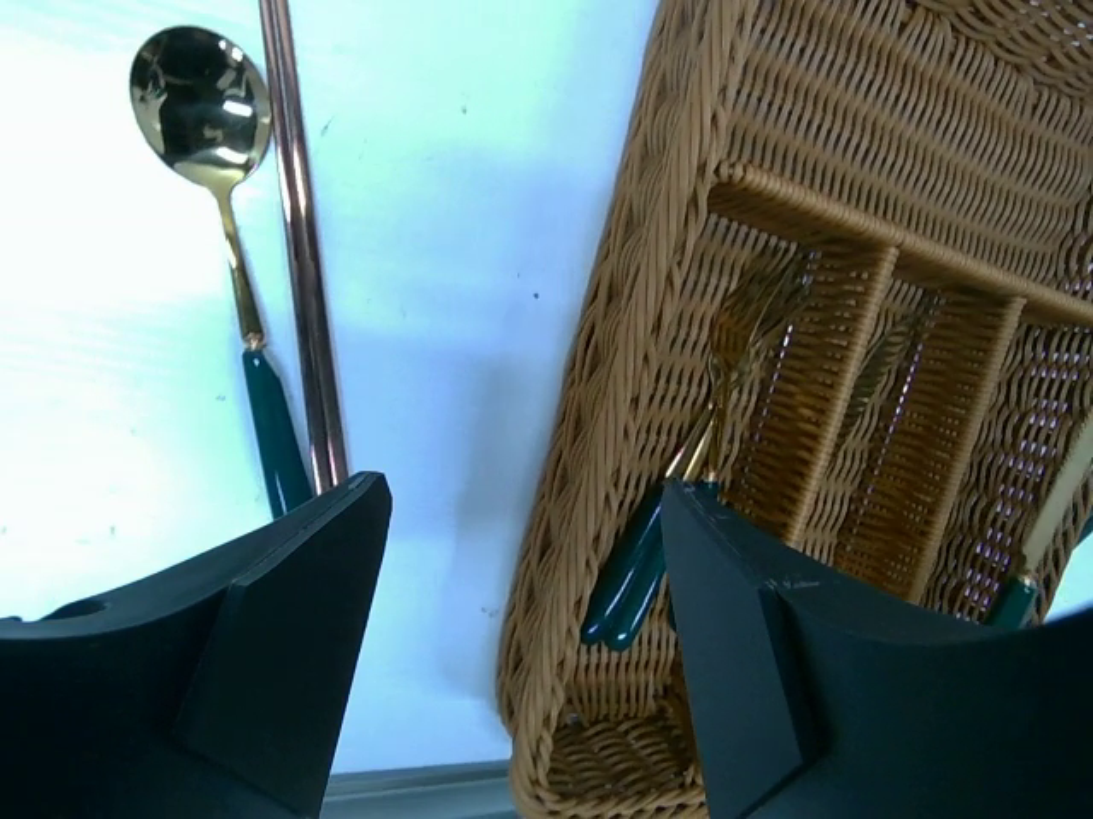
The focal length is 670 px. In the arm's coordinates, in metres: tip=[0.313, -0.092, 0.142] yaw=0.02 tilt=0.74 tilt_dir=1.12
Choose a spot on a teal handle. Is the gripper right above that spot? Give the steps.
Teal handle: pixel (279, 451)
Going straight down, the gripper lands at: (407, 386)
Error right in the image ≈ -0.049 m
Error up in the image ≈ -0.020 m
Image right, in the arm's axes = (cos(yaw), sin(yaw)) = (cos(0.02), sin(0.02)) = (1.000, 0.020)
Image up, in the arm's axes = (-sin(yaw), cos(yaw)) = (-0.020, 1.000)
Move = error right × image right + error up × image up = -0.049 × (1.000, 0.020) + (-0.020) × (-0.020, 1.000) = (-0.049, -0.021) m
Target = tip + move = (0.313, -0.092) + (-0.049, -0.021) = (0.264, -0.113) m
Distance to move = √((-0.049)² + (-0.021)²) = 0.053 m
Lined up (within 0.02 m)? 0.053 ≥ 0.02, so no
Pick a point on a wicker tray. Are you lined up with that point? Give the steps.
Wicker tray: pixel (890, 137)
Going straight down, the gripper lands at: (407, 386)
Error right in the image ≈ 0.226 m
Error up in the image ≈ 0.105 m
Image right, in the arm's axes = (cos(yaw), sin(yaw)) = (cos(0.02), sin(0.02)) = (1.000, 0.020)
Image up, in the arm's axes = (-sin(yaw), cos(yaw)) = (-0.020, 1.000)
Move = error right × image right + error up × image up = 0.226 × (1.000, 0.020) + 0.105 × (-0.020, 1.000) = (0.224, 0.110) m
Target = tip + move = (0.313, -0.092) + (0.224, 0.110) = (0.537, 0.018) m
Distance to move = √(0.224² + 0.110²) = 0.250 m
Lined up (within 0.02 m)? 0.250 ≥ 0.02, so no
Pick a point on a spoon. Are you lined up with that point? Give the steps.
Spoon: pixel (198, 94)
Going straight down, the gripper lands at: (407, 386)
Error right in the image ≈ -0.062 m
Error up in the image ≈ 0.097 m
Image right, in the arm's axes = (cos(yaw), sin(yaw)) = (cos(0.02), sin(0.02)) = (1.000, 0.020)
Image up, in the arm's axes = (-sin(yaw), cos(yaw)) = (-0.020, 1.000)
Move = error right × image right + error up × image up = -0.062 × (1.000, 0.020) + 0.097 × (-0.020, 1.000) = (-0.064, 0.096) m
Target = tip + move = (0.313, -0.092) + (-0.064, 0.096) = (0.249, 0.004) m
Distance to move = √((-0.064)² + 0.096²) = 0.115 m
Lined up (within 0.02 m)? 0.115 ≥ 0.02, so no
